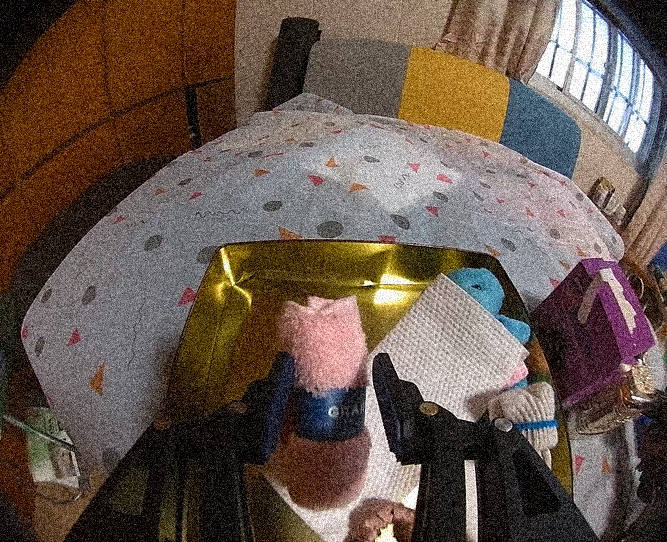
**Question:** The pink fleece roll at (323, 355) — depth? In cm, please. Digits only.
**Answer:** 11.6

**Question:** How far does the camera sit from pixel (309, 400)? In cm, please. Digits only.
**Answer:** 11.4

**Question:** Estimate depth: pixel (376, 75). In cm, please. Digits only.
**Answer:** 66.2

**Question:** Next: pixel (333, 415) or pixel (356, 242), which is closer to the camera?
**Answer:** pixel (333, 415)

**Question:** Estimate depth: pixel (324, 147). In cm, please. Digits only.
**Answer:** 43.7

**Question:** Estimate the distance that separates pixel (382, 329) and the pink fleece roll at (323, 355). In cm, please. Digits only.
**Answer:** 12.1

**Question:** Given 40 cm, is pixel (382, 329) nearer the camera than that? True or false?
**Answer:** True.

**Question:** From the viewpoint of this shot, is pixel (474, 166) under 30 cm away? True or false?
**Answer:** False.

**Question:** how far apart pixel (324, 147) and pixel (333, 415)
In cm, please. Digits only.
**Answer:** 46.8

